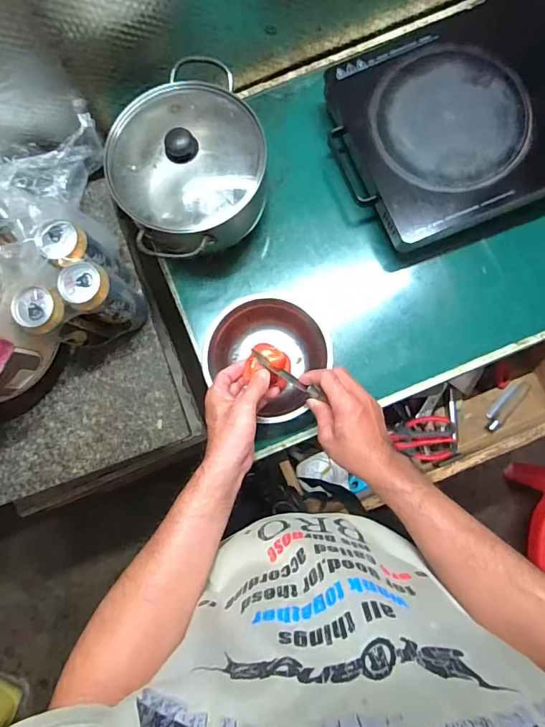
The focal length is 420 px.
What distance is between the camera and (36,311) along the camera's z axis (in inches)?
20.54

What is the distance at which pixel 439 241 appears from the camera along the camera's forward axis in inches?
24.90

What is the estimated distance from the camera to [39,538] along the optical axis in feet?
4.742

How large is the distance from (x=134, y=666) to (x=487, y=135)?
786mm

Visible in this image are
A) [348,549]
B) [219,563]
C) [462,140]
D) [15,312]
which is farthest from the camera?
[462,140]

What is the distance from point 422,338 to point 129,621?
533mm

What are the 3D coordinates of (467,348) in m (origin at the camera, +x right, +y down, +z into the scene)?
(0.305, -0.024, 0.653)

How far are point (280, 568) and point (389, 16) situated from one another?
888 mm

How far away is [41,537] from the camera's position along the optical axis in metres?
1.443

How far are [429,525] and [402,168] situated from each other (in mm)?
495

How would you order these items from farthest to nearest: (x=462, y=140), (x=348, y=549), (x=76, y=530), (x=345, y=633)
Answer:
(x=76, y=530) > (x=462, y=140) > (x=348, y=549) > (x=345, y=633)

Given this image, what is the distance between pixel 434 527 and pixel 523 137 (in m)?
0.580

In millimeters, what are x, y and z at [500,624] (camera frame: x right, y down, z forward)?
(203, 232, 371)

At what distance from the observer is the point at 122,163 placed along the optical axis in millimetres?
571

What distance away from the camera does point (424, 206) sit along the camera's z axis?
612 mm

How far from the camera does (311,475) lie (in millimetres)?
716

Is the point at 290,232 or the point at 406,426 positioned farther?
the point at 406,426

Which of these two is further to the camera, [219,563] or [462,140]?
[462,140]

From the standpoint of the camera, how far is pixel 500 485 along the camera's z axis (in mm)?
1422

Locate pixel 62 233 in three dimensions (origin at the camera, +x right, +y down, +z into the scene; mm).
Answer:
(-270, -167, 536)

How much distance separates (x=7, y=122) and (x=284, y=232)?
443mm

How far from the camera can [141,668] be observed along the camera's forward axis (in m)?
0.362

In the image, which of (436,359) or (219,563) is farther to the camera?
(436,359)
